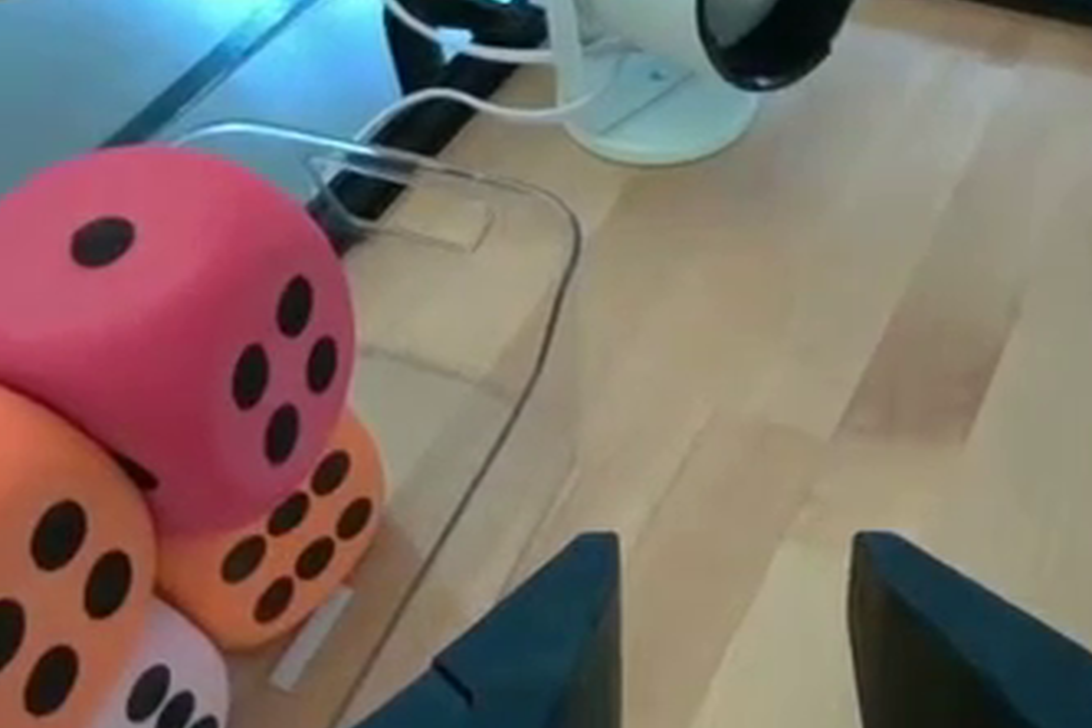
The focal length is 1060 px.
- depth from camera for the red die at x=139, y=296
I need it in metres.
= 0.250
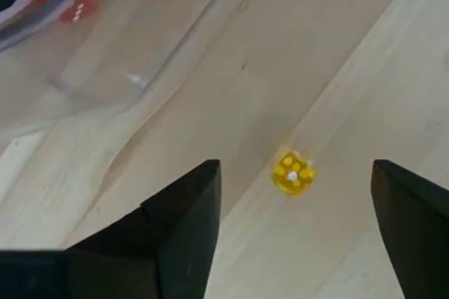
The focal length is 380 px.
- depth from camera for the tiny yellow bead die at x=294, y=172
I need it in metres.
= 0.143
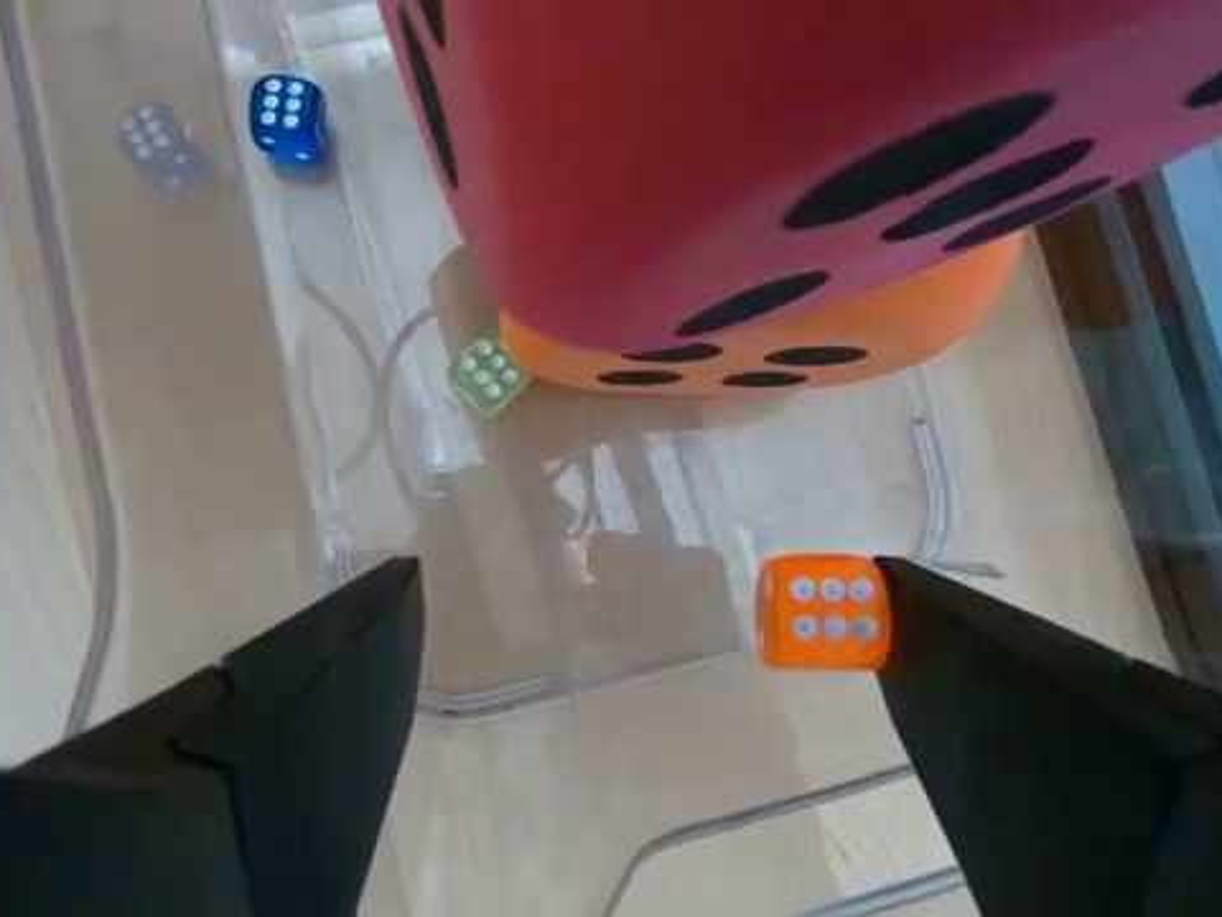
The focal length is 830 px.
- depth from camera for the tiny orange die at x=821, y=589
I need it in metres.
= 0.098
